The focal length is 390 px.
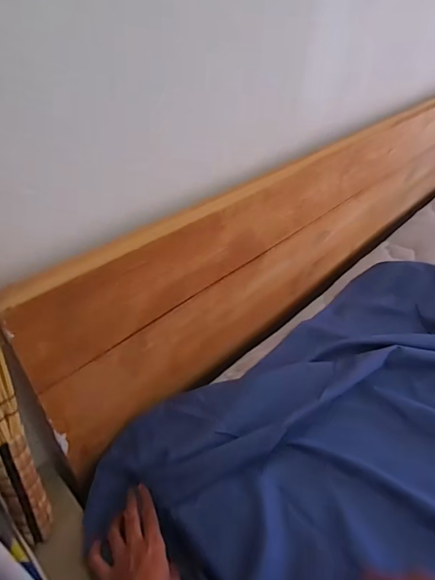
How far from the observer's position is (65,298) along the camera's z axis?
41.9 cm

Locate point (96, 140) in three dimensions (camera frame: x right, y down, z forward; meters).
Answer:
(-0.186, -0.234, 0.610)

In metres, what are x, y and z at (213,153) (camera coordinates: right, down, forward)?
(-0.006, -0.256, 0.716)

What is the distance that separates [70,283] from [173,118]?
0.393 meters

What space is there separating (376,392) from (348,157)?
417mm

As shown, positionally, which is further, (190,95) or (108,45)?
(190,95)

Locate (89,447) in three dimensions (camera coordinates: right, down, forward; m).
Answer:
(-0.173, 0.214, 0.574)

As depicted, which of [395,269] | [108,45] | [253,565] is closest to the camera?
[253,565]

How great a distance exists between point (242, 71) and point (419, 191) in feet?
2.277

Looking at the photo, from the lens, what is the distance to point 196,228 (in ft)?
1.648

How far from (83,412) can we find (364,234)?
71.3cm

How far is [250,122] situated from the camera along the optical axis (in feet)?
2.325

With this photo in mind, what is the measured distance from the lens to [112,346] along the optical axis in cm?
49.9

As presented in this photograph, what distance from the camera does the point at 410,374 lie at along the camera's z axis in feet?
2.031

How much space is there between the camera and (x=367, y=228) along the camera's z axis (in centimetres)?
90.9

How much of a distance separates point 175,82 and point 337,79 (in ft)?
0.965

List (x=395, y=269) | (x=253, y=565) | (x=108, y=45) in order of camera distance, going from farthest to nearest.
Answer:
1. (x=395, y=269)
2. (x=108, y=45)
3. (x=253, y=565)

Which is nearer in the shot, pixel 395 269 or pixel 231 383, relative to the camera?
pixel 231 383

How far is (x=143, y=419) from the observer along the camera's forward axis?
0.585 m

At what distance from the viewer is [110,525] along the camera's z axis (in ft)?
1.684

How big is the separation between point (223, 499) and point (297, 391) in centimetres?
16.9

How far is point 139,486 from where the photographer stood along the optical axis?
54.7 cm

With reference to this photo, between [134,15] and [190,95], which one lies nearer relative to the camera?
[134,15]
